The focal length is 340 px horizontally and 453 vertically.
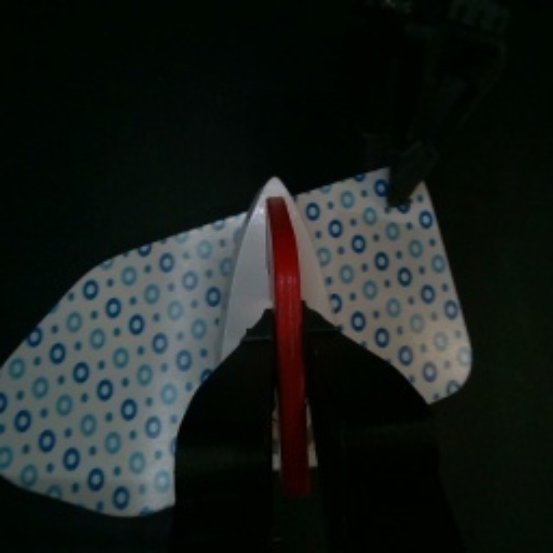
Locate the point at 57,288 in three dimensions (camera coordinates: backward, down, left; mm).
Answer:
(-234, 5, 154)

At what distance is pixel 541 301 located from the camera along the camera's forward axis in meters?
0.249

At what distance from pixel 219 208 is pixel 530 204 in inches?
9.41

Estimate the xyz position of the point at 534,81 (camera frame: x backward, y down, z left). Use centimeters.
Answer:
(-27.6, -12.3, -21.2)

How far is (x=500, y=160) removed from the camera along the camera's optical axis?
10.37 inches

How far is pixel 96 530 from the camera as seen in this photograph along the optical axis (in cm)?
21.0

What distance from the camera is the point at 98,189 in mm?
246

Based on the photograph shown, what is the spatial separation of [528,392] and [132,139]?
0.319 meters

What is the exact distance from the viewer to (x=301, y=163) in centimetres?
25.6

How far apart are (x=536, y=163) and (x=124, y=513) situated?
0.355 meters

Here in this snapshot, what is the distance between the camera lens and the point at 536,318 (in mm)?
246

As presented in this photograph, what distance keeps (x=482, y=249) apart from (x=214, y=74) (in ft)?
0.749

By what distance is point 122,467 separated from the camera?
0.213m

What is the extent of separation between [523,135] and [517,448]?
18.1cm

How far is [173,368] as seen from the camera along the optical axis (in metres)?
0.221

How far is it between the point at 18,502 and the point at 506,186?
0.378 m

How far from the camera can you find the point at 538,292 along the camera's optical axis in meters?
0.249

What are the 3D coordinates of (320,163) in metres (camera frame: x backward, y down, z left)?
(-0.256, -0.066, -0.033)
